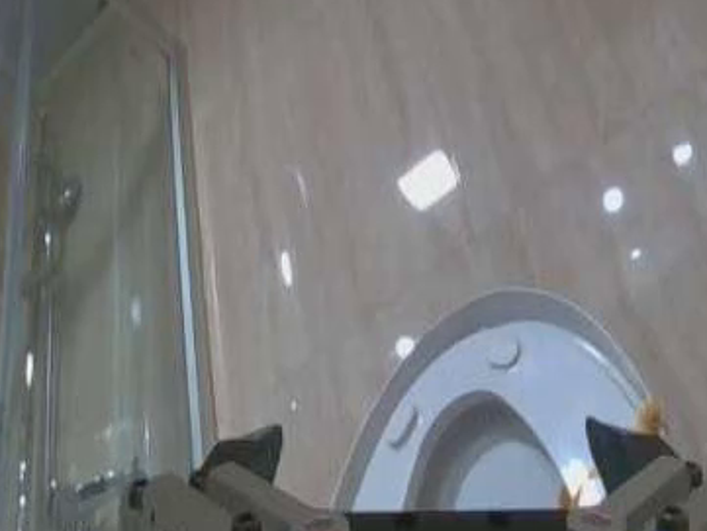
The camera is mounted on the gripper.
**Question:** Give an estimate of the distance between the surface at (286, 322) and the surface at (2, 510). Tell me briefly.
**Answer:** That's roughly 0.502 meters.

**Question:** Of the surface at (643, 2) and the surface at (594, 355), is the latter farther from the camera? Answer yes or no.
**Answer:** no

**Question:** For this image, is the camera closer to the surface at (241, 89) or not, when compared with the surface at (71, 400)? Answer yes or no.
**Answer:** no

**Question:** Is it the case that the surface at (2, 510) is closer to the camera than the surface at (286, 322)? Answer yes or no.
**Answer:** yes

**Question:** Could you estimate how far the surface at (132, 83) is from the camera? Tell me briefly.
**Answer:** Looks like 1.584 meters.

